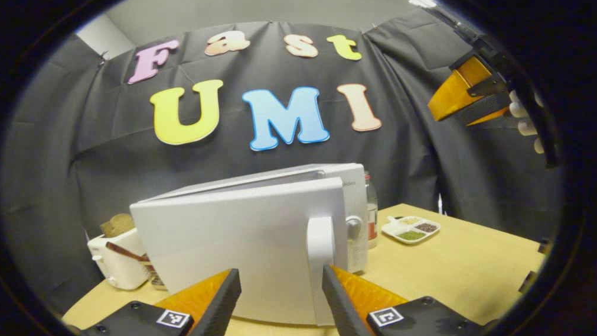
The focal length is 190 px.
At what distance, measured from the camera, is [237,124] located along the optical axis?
770mm

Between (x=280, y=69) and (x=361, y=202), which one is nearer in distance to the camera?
(x=361, y=202)

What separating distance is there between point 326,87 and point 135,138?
3.215ft

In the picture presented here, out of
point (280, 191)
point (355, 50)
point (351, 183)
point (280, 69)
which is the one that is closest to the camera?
point (280, 191)

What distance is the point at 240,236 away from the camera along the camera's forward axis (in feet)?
0.57

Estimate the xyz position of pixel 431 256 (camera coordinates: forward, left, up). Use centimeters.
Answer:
(34.4, -35.1, -23.9)

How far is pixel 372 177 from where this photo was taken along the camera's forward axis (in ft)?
2.93

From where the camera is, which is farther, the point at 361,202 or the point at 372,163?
the point at 372,163

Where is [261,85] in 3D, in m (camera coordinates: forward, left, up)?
(0.829, 0.166, 0.460)

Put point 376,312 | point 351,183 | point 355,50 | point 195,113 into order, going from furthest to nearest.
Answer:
point 355,50 > point 195,113 > point 351,183 > point 376,312

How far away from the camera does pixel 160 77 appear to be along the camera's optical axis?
0.69 m

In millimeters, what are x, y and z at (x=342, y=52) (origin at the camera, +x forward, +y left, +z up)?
(1017, -311, 878)

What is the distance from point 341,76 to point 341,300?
114.4 centimetres

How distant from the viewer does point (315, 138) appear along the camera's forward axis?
0.86m

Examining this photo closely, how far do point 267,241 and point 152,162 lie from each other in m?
0.75

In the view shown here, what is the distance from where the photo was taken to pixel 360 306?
0.07m

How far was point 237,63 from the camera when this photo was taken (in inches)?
32.16

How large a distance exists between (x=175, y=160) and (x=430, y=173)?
135.4 centimetres

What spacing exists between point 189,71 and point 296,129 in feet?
2.18

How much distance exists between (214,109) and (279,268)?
2.590 ft

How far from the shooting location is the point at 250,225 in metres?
0.17

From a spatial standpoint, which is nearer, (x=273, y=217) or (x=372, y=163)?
(x=273, y=217)

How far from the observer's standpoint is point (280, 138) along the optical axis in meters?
0.82
